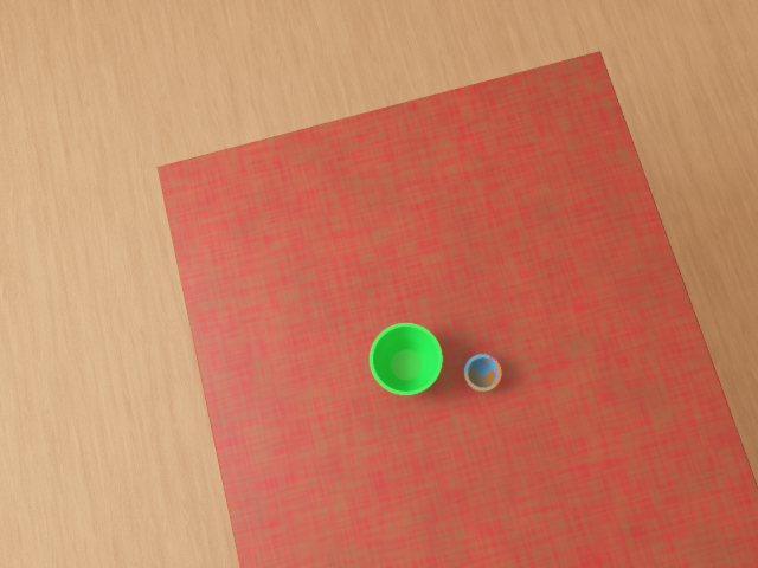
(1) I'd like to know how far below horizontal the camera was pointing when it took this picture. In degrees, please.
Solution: 75
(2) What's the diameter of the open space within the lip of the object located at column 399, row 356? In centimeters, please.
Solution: 8.6
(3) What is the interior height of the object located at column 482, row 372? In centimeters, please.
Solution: 2.1
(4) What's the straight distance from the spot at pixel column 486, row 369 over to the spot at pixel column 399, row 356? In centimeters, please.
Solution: 11.8
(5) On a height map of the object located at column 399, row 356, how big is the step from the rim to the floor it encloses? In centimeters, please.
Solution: 4.9
